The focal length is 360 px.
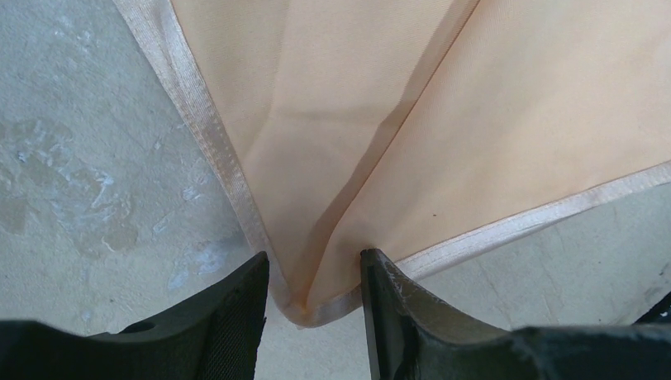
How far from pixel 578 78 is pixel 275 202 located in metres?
0.137

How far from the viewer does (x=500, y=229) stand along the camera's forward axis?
16.4 cm

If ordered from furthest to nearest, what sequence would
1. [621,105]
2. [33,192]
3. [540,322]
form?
[540,322] → [621,105] → [33,192]

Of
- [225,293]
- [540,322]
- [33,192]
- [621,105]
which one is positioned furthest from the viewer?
[540,322]

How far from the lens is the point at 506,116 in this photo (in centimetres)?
14.7

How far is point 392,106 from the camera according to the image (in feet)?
0.457

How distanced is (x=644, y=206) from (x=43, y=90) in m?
0.279

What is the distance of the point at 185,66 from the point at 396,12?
76 mm

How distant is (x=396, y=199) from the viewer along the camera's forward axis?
0.146 metres

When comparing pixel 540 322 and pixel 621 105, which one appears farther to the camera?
pixel 540 322

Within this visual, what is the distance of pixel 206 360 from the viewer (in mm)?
75

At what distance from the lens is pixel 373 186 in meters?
0.145

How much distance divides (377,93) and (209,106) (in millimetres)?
62

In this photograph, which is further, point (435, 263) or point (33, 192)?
point (435, 263)

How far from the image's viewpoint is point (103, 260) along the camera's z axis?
14.6 cm

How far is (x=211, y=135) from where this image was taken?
13.1cm

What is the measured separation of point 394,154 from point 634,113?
11.5 cm

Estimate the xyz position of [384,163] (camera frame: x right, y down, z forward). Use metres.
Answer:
(0.020, -0.011, 0.143)

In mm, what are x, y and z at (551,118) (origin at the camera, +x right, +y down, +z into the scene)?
(93, -31, 152)

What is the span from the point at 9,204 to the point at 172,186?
0.188ft

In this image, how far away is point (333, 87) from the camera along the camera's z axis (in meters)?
0.133

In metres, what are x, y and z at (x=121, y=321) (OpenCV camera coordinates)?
(-0.097, 0.060, 0.159)

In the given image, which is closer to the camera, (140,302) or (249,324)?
(249,324)
